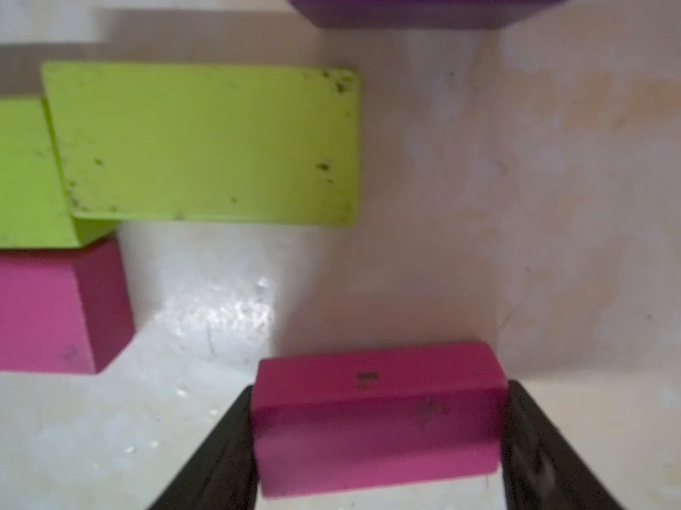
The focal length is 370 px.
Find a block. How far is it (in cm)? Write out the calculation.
Pixel: (378, 417)
Opposite edges: (252, 430), (505, 408)
Apparent span = √((505 - 252)² + (430 - 408)²) = 254 px
True span ≈ 5.9 cm
Distance = focal length × true span / apparent span = 370 × 5.9 / 254 = 8.6 cm
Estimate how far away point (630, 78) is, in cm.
8.3
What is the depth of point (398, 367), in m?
0.092
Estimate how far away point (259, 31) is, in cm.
8.1
